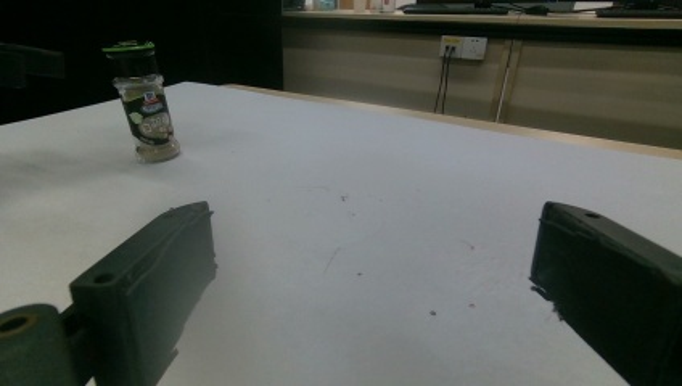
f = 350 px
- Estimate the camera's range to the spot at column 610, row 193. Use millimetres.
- Depth: 286 millimetres.
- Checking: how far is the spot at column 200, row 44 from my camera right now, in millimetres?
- Maybe 1039 millimetres.
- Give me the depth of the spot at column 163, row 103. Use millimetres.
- About 331 millimetres from the camera.
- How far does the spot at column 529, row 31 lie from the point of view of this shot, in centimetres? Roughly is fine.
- I'd say 125 centimetres.
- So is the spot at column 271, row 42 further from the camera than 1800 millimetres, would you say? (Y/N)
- N.
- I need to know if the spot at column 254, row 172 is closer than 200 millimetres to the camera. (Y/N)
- N.
